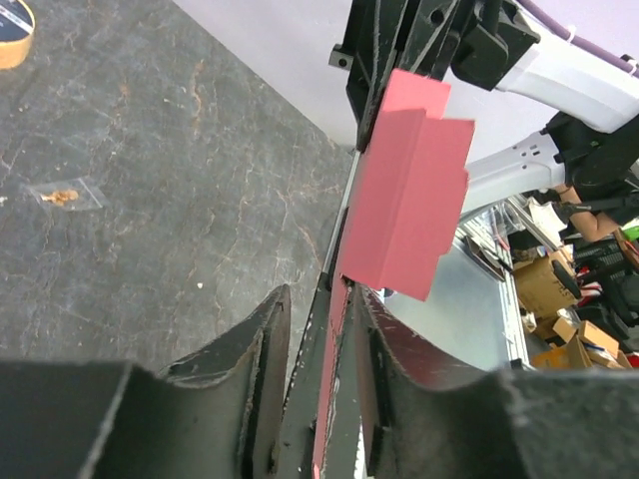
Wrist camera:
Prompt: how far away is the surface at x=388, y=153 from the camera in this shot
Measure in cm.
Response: 17.3 cm

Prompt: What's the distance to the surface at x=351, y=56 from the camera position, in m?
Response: 0.269 m

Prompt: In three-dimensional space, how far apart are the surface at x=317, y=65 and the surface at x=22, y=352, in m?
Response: 0.656 m

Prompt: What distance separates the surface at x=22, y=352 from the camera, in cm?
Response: 31.9 cm

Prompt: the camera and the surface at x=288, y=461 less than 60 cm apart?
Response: yes

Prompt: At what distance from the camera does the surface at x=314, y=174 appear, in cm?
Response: 71.3 cm

